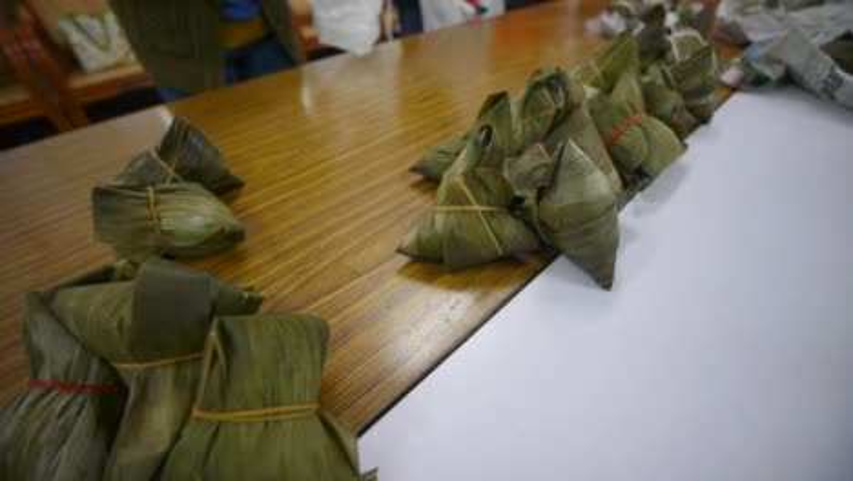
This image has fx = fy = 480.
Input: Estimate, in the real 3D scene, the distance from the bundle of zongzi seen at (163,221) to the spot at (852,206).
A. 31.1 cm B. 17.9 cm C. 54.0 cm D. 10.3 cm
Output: C. 54.0 cm
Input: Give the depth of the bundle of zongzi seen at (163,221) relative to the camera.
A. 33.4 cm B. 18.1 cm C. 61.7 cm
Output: A. 33.4 cm
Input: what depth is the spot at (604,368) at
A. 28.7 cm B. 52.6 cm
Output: A. 28.7 cm
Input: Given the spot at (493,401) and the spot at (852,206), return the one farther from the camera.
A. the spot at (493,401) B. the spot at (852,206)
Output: B. the spot at (852,206)
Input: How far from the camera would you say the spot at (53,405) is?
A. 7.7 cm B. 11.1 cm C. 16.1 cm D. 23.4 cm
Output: D. 23.4 cm
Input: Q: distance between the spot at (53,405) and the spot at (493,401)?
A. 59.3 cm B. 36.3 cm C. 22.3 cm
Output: C. 22.3 cm
